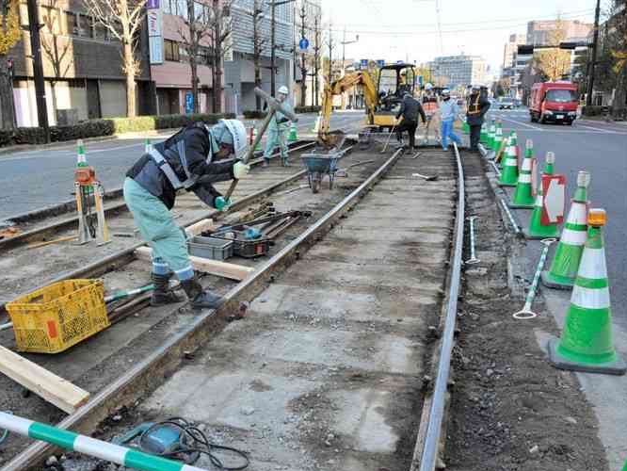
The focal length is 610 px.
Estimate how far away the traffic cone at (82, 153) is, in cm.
831.2
